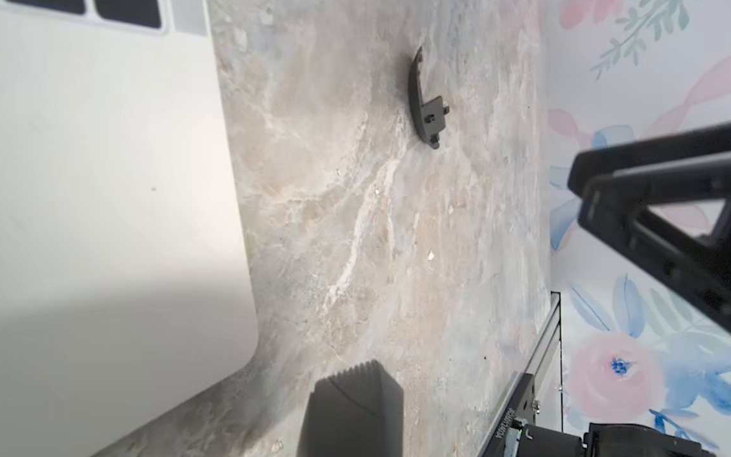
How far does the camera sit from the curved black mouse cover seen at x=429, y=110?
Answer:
0.268 m
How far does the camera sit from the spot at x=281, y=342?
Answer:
0.162 m
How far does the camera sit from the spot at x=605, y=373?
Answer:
0.644 m
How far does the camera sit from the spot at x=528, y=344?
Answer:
0.498 m
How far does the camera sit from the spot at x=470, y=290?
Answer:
0.338 m
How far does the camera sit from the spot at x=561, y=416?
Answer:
0.678 m
